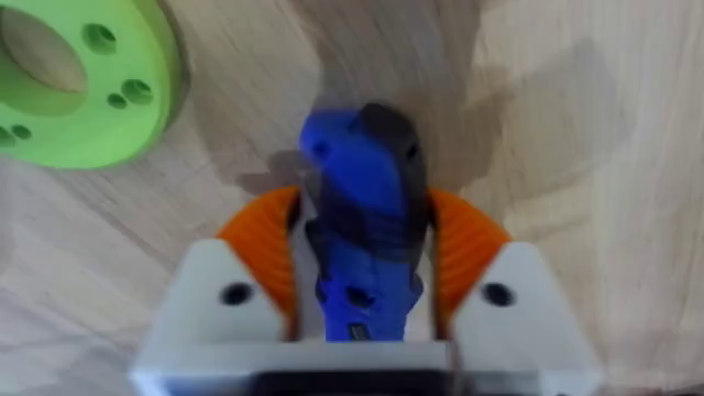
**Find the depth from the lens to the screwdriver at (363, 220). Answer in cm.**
17.5cm.

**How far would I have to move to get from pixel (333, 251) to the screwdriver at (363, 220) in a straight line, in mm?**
23mm.

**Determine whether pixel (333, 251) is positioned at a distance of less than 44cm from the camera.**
Yep.

